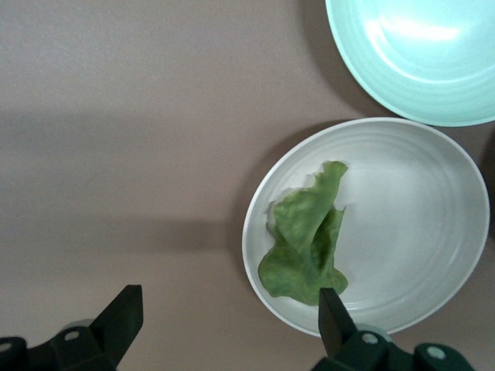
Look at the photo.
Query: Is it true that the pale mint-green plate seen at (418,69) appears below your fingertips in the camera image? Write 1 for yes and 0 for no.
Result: 0
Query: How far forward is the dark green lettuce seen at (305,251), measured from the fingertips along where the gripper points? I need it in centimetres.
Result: 5.8
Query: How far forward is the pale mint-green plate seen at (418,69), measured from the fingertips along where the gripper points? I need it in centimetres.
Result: 6.6
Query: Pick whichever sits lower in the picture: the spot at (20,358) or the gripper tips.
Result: the spot at (20,358)
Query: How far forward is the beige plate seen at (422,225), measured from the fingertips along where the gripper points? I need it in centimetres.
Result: 9.6
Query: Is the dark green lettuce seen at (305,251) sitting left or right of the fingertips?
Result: right
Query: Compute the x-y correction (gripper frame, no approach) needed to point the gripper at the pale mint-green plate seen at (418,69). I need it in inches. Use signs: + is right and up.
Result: (5.2, 5.7)
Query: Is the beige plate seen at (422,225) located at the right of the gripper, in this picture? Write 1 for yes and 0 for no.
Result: 1
